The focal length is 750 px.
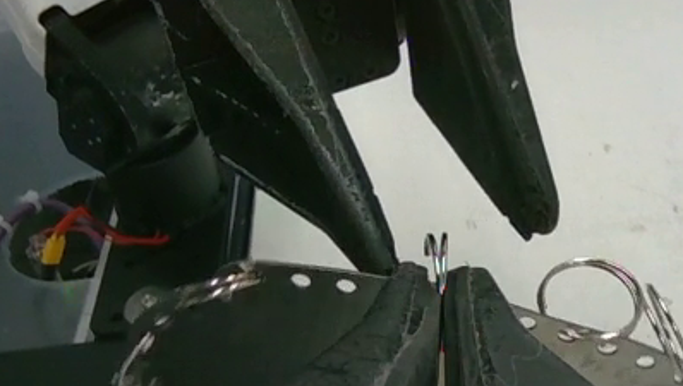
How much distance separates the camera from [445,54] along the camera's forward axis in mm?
175

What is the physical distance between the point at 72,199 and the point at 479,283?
450 millimetres

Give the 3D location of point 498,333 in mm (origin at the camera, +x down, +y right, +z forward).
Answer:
(20, 22, 101)

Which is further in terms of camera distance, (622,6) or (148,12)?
(622,6)

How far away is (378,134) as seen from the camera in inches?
21.41

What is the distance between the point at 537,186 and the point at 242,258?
0.336m

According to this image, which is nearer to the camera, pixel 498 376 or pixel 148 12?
pixel 498 376

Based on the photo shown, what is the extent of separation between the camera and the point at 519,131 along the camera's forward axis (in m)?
0.158

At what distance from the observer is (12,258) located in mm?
498

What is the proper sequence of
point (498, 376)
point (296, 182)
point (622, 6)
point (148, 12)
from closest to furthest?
point (498, 376) < point (296, 182) < point (148, 12) < point (622, 6)

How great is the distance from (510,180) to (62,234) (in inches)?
15.08

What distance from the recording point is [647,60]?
1.883ft

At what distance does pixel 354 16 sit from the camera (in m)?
0.201

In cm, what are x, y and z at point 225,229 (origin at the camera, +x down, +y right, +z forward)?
(2.2, -6.9, 47.8)

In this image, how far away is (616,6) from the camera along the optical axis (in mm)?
642

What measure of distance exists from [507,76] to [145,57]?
27.7cm

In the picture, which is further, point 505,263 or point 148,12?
point 505,263

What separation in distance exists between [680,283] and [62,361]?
0.348 metres

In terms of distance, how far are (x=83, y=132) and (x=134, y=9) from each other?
7.0 cm

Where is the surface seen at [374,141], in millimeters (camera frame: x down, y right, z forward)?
(-37, 26, 540)

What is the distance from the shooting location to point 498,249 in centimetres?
44.9

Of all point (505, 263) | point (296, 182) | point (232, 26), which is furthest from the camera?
point (505, 263)

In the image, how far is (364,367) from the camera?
0.301 ft
